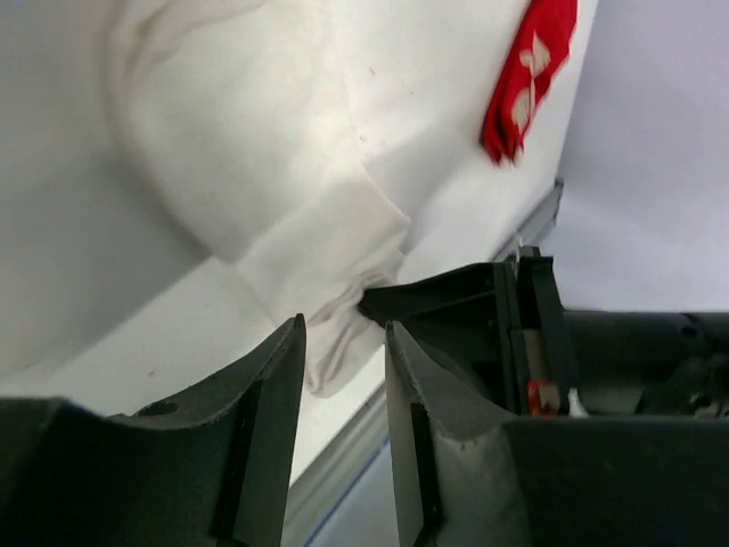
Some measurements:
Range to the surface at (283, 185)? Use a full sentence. Along the camera's viewing axis, the surface at (283, 185) is 19.0 cm out.
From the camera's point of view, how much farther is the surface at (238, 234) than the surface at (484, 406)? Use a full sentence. Depth-wise, the surface at (238, 234) exceeds the surface at (484, 406) by 9.9 cm.
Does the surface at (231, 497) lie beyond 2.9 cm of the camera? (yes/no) Yes.
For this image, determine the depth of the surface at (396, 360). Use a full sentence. From the lens, the surface at (396, 360) is about 10.9 cm away.
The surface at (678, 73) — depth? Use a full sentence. In this image, the depth of the surface at (678, 73) is roughly 50.7 cm.
